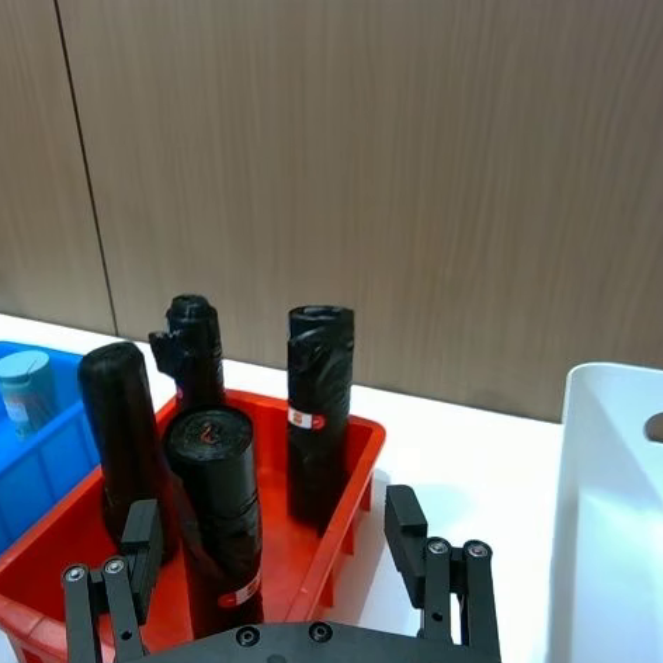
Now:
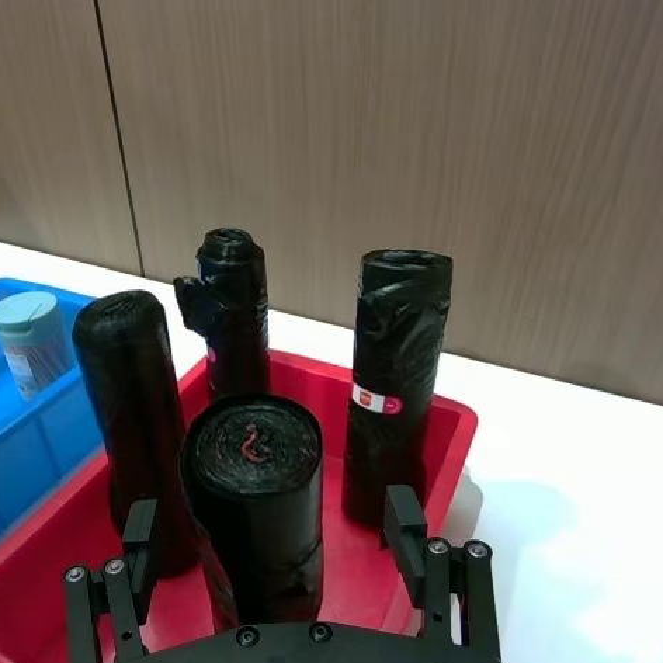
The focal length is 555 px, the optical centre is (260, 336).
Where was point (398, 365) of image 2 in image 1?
[319, 391]
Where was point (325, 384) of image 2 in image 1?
[269, 412]
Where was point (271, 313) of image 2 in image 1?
[226, 362]
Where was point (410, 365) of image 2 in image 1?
[329, 390]
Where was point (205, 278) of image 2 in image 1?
[173, 332]
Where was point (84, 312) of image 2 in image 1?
[86, 357]
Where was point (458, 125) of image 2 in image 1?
[366, 210]
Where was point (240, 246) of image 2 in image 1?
[199, 307]
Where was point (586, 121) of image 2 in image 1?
[457, 206]
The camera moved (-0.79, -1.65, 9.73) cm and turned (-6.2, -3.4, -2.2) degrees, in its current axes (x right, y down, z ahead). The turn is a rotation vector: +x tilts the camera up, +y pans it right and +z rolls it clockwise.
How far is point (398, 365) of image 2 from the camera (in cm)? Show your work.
Match in image 1: (319, 391)
Lens distortion: small
Without the rotation = (319, 391) rotated by (6.2, 3.4, 2.2) degrees = (351, 334)
Parallax in x = 351 - 398 = -47 px
Pixels from centre = 351 - 260 = 91 px
Depth = (focal length * move right - pixels from centre * move ahead) / parallax = (555 * (-0.79) - 91 * 9.73) / (-47) = (-438.45 - 885.43) / (-47) = -1323.88 / (-47) = 28.2 cm
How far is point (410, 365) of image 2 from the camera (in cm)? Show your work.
Match in image 1: (329, 390)
Lens distortion: small
Without the rotation = (329, 390) rotated by (6.2, 3.4, 2.2) degrees = (361, 333)
Parallax in x = 361 - 410 = -49 px
Pixels from centre = 361 - 260 = 101 px
Depth = (focal length * move right - pixels from centre * move ahead) / parallax = (555 * (-0.79) - 101 * 9.73) / (-49) = (-438.45 - 982.73) / (-49) = -1421.18 / (-49) = 29.0 cm
